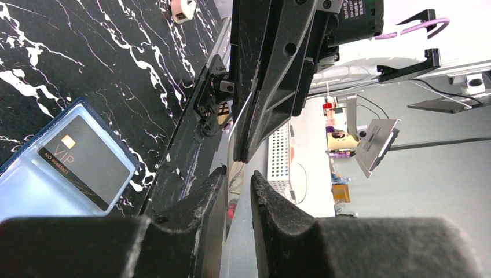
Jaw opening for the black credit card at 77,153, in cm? 5.1 centimeters
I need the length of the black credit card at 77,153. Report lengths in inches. 3.3 inches
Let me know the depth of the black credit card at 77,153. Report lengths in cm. 23.3 centimeters
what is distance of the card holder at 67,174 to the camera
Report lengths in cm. 22.1 centimeters
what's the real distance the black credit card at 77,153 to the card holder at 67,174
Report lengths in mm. 21 millimeters
